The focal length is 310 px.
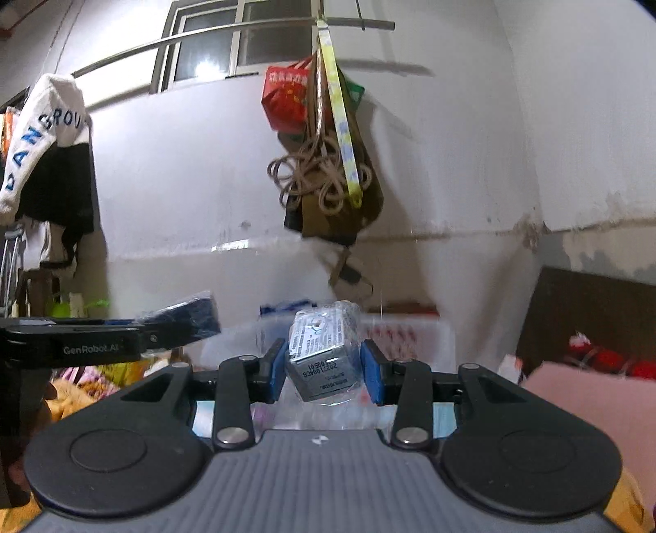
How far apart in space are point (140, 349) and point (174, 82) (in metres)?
1.41

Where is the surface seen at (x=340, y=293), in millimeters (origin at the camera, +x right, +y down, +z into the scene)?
(51, 68, 1065)

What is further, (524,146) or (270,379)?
(524,146)

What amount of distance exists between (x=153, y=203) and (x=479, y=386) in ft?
4.02

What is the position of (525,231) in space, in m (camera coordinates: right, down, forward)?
(0.832, -0.178, 1.065)

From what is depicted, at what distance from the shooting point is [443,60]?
1.00 metres

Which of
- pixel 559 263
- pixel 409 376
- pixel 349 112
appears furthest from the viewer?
pixel 559 263

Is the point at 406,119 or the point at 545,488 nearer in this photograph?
the point at 545,488

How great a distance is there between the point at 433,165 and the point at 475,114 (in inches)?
12.98

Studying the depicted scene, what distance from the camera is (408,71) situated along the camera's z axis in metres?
1.01

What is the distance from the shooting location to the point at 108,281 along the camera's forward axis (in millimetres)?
1041

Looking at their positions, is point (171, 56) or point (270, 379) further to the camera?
point (171, 56)

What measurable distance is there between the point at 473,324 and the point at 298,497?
1222mm

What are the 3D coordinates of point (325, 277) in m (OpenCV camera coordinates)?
(0.000, 0.011, 1.067)

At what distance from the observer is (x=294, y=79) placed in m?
0.83

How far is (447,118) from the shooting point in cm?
102.6

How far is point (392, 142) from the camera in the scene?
1034 mm

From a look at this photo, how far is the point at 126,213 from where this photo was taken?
102.3 centimetres

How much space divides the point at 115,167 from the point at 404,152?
117.4 cm

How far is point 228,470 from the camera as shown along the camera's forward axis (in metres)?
0.05

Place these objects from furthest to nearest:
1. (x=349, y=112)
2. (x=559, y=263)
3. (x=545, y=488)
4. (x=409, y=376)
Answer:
1. (x=559, y=263)
2. (x=349, y=112)
3. (x=409, y=376)
4. (x=545, y=488)

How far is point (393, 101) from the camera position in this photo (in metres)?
1.02

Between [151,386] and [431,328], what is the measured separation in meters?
0.38
